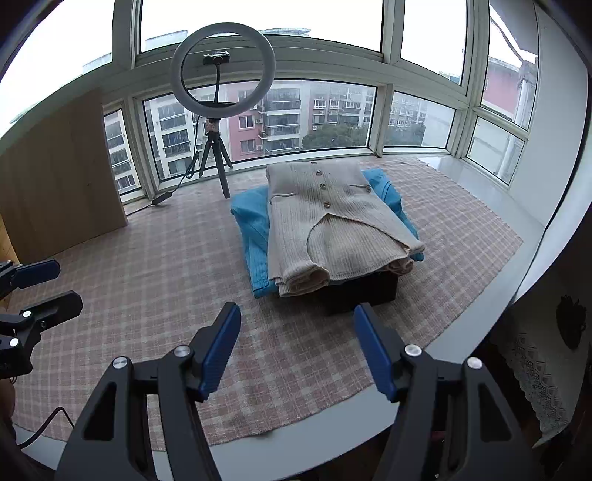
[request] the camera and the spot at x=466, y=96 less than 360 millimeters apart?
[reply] No
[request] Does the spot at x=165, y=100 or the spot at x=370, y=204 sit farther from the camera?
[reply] The spot at x=165, y=100
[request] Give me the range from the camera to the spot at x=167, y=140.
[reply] About 558 millimeters
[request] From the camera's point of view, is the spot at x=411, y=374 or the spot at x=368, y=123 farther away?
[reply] The spot at x=368, y=123
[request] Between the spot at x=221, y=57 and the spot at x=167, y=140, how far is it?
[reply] About 301 millimeters
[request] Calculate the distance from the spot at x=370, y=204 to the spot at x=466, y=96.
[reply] About 1250 millimeters
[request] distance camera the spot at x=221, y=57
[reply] About 395 millimeters
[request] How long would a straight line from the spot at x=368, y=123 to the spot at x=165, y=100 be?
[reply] About 765 millimeters
